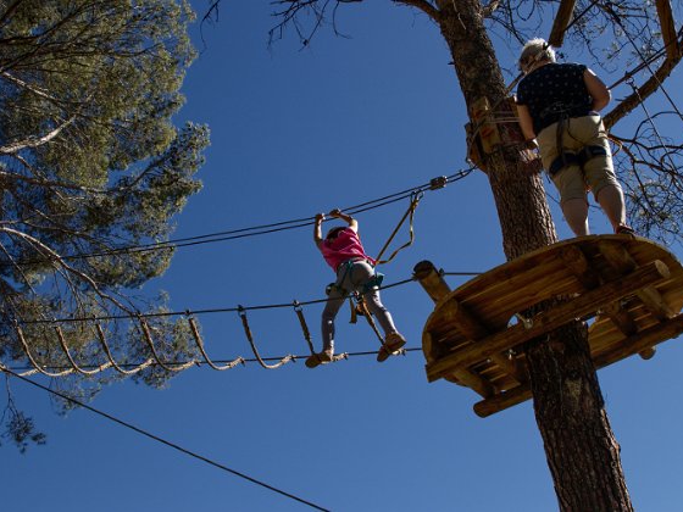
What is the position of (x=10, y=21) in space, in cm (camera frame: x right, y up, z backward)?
(-374, 265, -985)

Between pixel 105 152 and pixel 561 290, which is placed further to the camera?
pixel 105 152

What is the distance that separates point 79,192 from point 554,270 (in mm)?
8120

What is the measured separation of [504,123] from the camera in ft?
15.7

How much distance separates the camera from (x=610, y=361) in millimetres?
4301

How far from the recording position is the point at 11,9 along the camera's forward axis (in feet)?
28.2

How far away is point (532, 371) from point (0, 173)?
7315 millimetres

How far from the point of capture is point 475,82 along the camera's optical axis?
5.03 meters

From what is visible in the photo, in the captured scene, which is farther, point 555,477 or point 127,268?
point 127,268

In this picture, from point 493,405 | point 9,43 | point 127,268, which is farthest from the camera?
point 127,268

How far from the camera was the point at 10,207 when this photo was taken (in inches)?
411

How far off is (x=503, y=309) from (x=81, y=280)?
7.63m

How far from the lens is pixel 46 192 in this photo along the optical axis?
1048 cm

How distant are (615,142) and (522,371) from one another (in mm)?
1590

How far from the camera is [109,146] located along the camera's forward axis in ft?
35.9

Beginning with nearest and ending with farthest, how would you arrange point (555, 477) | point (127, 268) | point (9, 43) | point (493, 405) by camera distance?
point (555, 477), point (493, 405), point (9, 43), point (127, 268)

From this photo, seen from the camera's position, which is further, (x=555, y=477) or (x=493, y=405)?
(x=493, y=405)

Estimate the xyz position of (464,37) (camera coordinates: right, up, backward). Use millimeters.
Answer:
(740, 1322, -5264)

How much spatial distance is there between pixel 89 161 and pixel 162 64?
158 cm

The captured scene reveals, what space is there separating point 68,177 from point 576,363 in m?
8.42

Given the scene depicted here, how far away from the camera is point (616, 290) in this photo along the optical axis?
3.65 metres

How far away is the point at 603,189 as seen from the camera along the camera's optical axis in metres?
3.83

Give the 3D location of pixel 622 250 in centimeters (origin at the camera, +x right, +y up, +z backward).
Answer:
(114, 2, -352)
